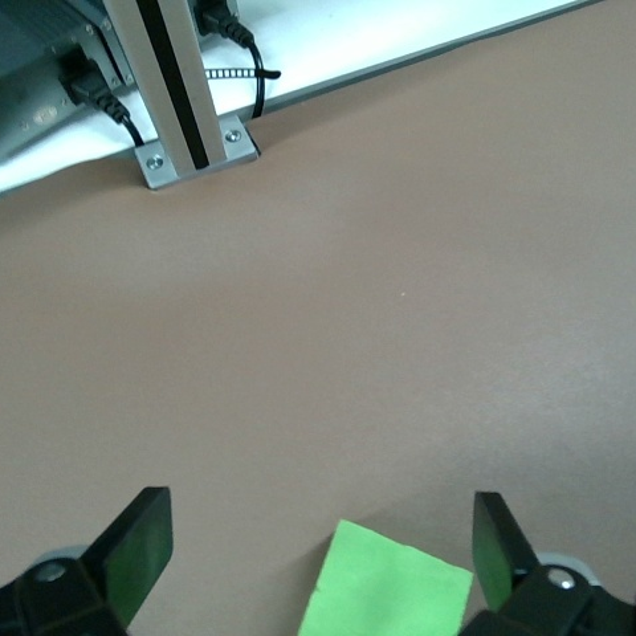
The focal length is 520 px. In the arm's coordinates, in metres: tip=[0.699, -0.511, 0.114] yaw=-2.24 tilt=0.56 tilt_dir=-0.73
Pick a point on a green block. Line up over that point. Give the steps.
Green block: pixel (379, 586)
Spot straight below the gripper: (327, 533)
Gap right in the picture ≈ 0.021 m
Gap up in the picture ≈ -0.020 m
Picture right, in the arm's axes = (cos(yaw), sin(yaw)) = (cos(-2.24), sin(-2.24)) = (-0.620, -0.784)
Picture up, in the arm's axes = (-sin(yaw), cos(yaw)) = (0.784, -0.620)
Move = gap right × picture right + gap up × picture up = 0.021 × (-0.620, -0.784) + (-0.020) × (0.784, -0.620) = (-0.029, -0.004) m
Target = tip + move = (0.699, -0.511) + (-0.029, -0.004) = (0.670, -0.515) m
Length of the move = √((-0.029)² + (-0.004)²) = 0.029 m
Lined up before the move (within 0.02 m)? 0.029 ≥ 0.02, so no
